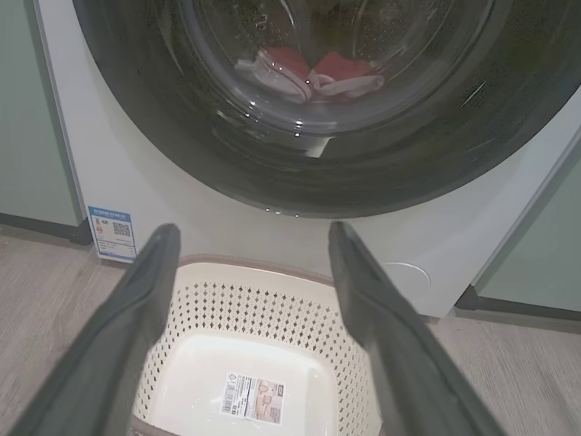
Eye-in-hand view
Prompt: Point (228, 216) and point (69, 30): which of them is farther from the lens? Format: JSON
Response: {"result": "point (228, 216)"}

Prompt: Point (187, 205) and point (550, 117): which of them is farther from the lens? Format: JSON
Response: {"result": "point (187, 205)"}

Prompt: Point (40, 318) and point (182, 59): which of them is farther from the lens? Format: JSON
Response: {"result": "point (40, 318)"}

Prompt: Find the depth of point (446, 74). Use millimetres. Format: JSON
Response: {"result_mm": 403}

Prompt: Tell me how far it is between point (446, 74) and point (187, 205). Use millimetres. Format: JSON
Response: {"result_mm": 372}

